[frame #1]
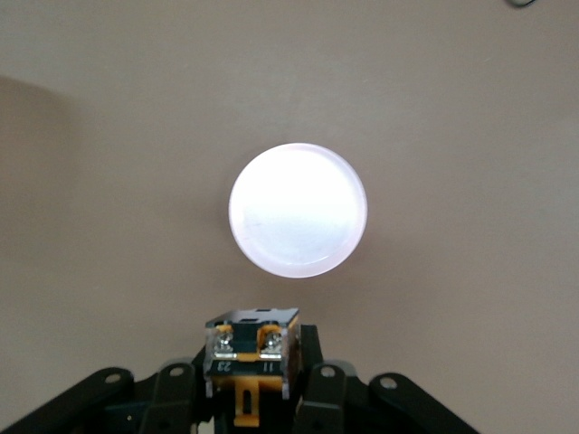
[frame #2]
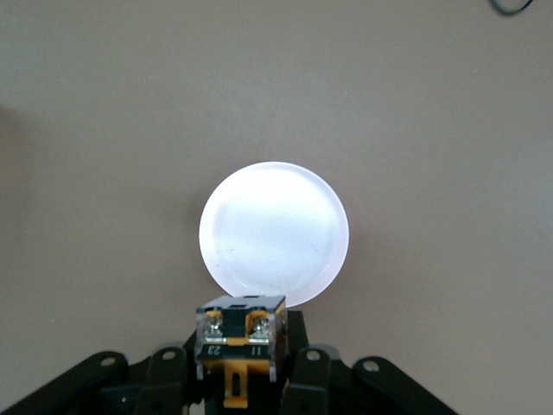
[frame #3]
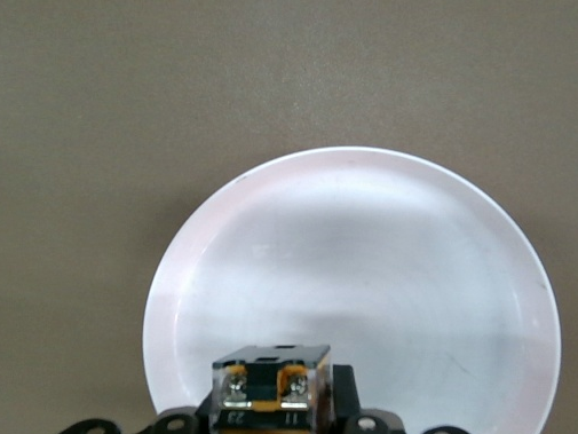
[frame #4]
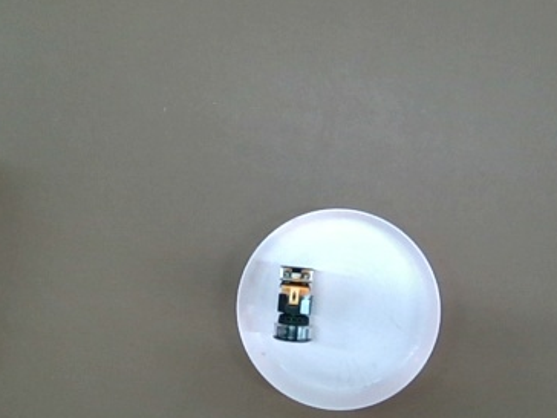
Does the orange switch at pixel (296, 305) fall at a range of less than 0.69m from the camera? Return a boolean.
true
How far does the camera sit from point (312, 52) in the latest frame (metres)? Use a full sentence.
From the look of it, point (312, 52) in the latest frame is 0.549m from the camera.
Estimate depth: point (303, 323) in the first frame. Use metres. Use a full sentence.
The distance between the lens and point (303, 323) in the first frame is 0.518m.
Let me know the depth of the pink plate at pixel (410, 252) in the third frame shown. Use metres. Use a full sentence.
In camera coordinates, the pink plate at pixel (410, 252) in the third frame shown has a depth of 0.196m.
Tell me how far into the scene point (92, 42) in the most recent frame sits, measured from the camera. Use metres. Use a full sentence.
The camera is separated from point (92, 42) in the most recent frame by 0.580m.
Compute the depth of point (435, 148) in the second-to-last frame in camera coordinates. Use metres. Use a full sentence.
Point (435, 148) in the second-to-last frame appears at a camera distance of 0.197m.
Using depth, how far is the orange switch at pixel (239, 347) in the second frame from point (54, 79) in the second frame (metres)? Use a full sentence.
Taking depth into account, the orange switch at pixel (239, 347) in the second frame and point (54, 79) in the second frame are 0.452m apart.
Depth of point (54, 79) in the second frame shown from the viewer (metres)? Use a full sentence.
Relative to the camera, point (54, 79) in the second frame shown sits at a depth of 0.412m.
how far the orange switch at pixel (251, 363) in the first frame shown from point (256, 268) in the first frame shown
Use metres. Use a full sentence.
The Euclidean distance from the orange switch at pixel (251, 363) in the first frame shown to point (256, 268) in the first frame shown measures 0.401m.
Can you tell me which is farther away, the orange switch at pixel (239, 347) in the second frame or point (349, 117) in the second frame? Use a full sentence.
When the orange switch at pixel (239, 347) in the second frame and point (349, 117) in the second frame are compared by camera distance, the farther is point (349, 117) in the second frame.
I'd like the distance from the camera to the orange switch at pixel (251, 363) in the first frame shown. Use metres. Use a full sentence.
From the look of it, the orange switch at pixel (251, 363) in the first frame shown is 0.111m from the camera.
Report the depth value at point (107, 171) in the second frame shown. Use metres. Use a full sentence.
The distance from the camera to point (107, 171) in the second frame shown comes out to 0.425m.
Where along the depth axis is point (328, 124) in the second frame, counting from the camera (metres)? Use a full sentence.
The picture puts point (328, 124) in the second frame at a depth of 0.413m.
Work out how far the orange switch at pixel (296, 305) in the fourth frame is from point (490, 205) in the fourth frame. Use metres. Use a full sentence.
The orange switch at pixel (296, 305) in the fourth frame and point (490, 205) in the fourth frame are 0.197m apart.
